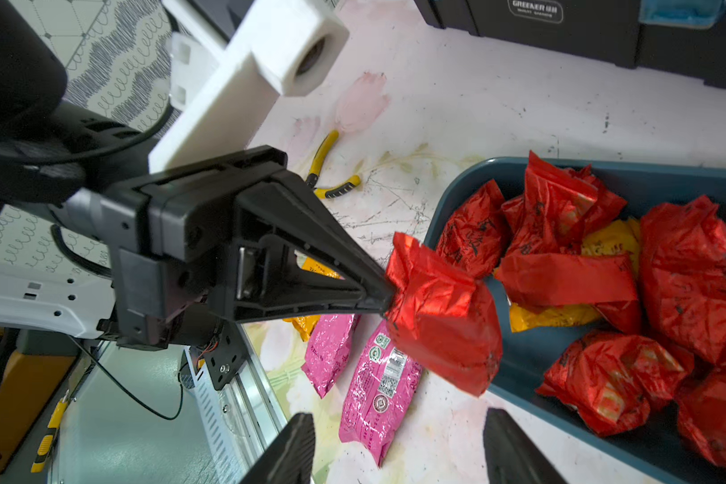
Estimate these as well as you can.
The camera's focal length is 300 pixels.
To center on the red tea bag at pixel (443, 316), the arm must translate right.
With respect to the gripper tips, the lateral displacement of the pink tea bag at pixel (386, 377) is one centimetre to the left.
The approach-axis offset between the TCP and the red tea bag at pixel (443, 316) is four centimetres.
Along where the gripper points, the separation between its tips and the pink tea bag at pixel (386, 377) is fifteen centimetres.
